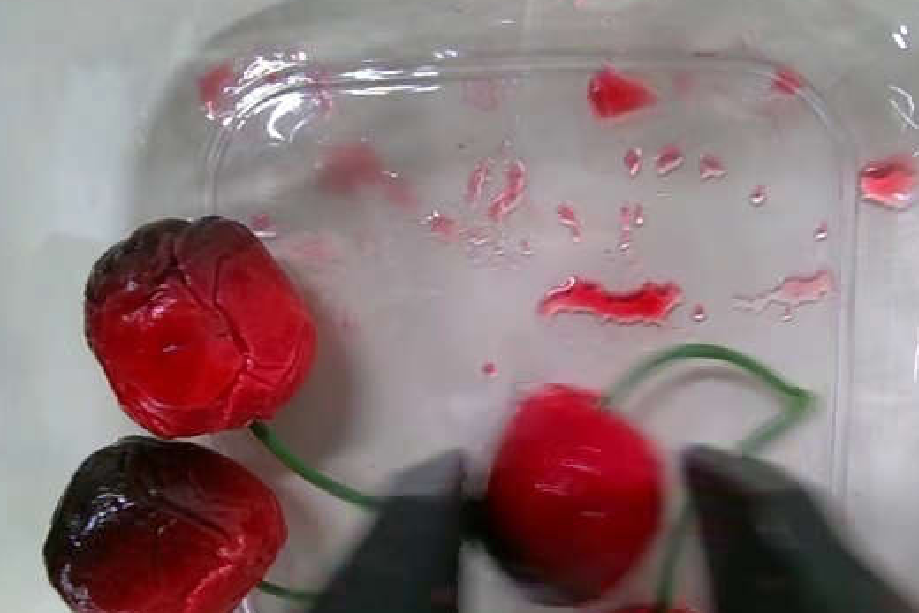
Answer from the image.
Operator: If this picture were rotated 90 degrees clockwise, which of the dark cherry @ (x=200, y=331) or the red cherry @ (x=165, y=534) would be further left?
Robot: The red cherry.
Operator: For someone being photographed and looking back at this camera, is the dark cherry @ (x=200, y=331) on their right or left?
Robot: Right.
